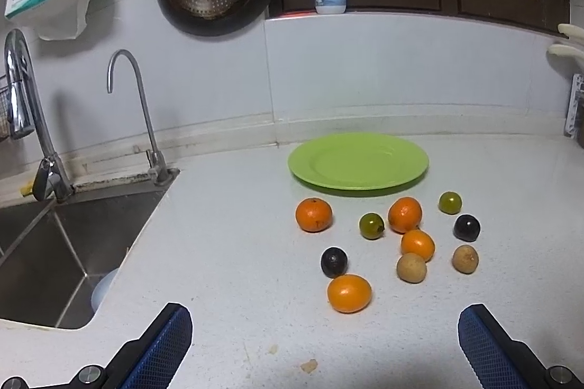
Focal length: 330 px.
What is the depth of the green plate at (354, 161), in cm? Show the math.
Physical size ≈ 22.0 cm
Opposite edges: (288, 161), (428, 161)
Apparent size = 428 - 288 = 140 px
Distance = focal length · physical size / apparent size = 330 · 22.0 / 140 = 51.9 cm
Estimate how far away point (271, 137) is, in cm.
62.4
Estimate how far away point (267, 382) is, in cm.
21.6
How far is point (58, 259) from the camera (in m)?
0.535
